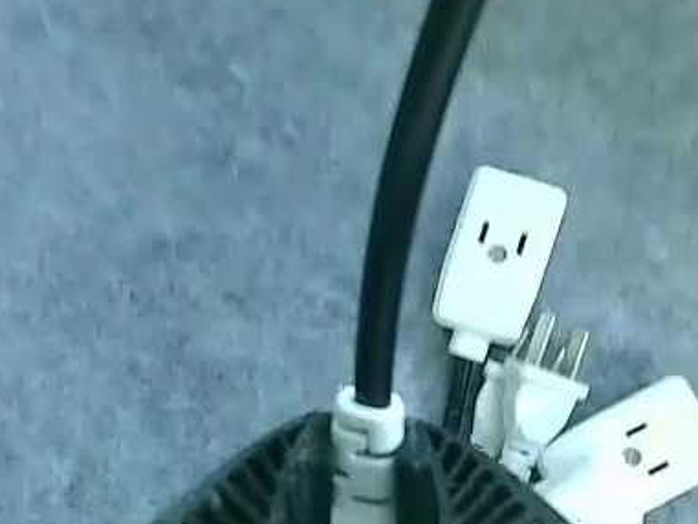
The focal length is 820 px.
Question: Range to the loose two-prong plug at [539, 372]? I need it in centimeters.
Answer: I'd estimate 22.4 centimetres.

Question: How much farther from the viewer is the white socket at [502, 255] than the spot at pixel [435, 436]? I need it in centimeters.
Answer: 12.2 centimetres.

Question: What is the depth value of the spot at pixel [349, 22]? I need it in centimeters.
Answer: Maybe 28.9 centimetres.

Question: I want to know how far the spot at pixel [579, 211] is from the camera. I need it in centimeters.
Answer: It's 26.6 centimetres away.

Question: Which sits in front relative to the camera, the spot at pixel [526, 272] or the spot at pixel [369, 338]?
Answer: The spot at pixel [369, 338] sits closer.

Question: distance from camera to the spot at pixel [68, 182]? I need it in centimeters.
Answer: That's 27.8 centimetres.

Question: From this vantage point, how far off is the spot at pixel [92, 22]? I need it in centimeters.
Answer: That's 29.3 centimetres.

